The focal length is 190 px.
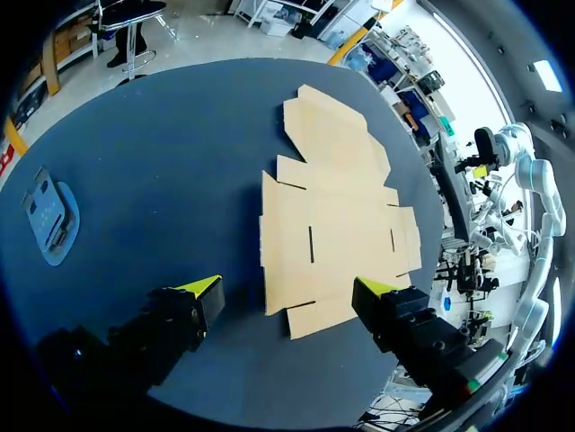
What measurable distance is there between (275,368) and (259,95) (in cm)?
36.8

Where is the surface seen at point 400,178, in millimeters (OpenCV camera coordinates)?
(274, -79, 406)

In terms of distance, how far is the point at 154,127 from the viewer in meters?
0.164

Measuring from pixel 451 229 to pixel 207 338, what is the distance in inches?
69.66

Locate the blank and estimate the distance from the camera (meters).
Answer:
[332,226], 0.246 meters

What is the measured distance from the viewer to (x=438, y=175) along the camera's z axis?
1013 mm

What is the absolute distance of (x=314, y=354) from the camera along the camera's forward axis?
0.595 ft

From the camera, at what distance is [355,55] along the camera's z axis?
2483 millimetres

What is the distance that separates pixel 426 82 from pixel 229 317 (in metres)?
4.598

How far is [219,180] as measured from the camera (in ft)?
0.624

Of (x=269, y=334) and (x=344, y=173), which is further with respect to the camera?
(x=344, y=173)

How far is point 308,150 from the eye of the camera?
0.263m

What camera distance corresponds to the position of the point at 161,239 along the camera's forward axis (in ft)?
0.475

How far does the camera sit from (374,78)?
3095 mm

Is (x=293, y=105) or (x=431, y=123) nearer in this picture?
(x=293, y=105)

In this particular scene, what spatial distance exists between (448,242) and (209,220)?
2232 millimetres

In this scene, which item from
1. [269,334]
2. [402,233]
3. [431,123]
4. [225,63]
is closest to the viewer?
[269,334]

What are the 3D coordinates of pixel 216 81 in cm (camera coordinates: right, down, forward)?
(-11.0, -19.7, 22.5)
